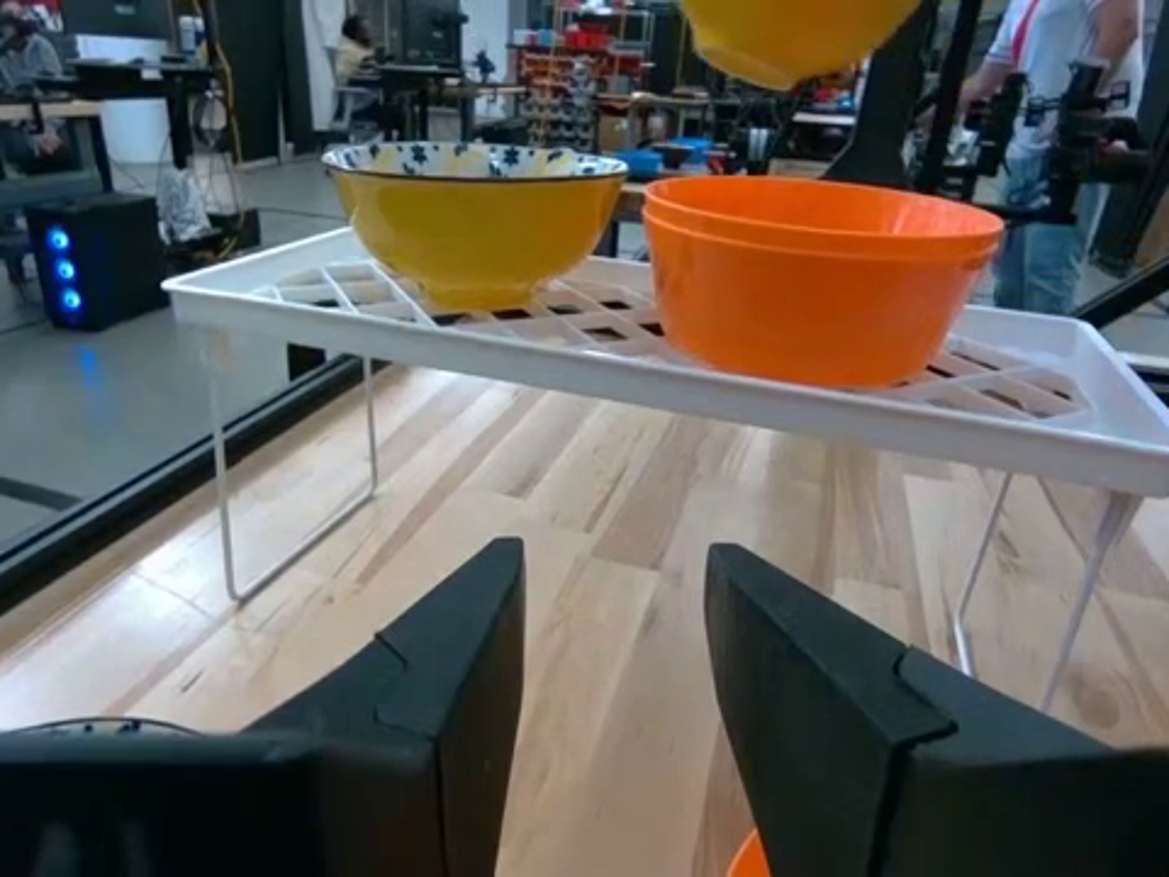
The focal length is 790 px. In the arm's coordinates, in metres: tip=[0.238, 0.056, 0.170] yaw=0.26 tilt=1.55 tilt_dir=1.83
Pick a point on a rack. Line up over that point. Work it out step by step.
Rack: pixel (1138, 417)
Where the gripper would land: below the picture
Gap right in the picture ≈ 0.166 m
Gap up in the picture ≈ 0.131 m
Picture right, in the arm's axes = (cos(yaw), sin(yaw)) = (cos(0.26), sin(0.26)) = (0.966, 0.257)
Picture up, in the arm's axes = (-sin(yaw), cos(yaw)) = (-0.257, 0.966)
Move = gap right · picture right + gap up · picture up = 0.166 · (0.966, 0.257) + 0.131 · (-0.257, 0.966) = (0.127, 0.169) m
Target = tip + move = (0.238, 0.056) + (0.127, 0.169) = (0.365, 0.225) m
Length of the move = √(0.127² + 0.169²) = 0.211 m
Already lined up (within 0.02 m)? 0.211 ≥ 0.02, so no
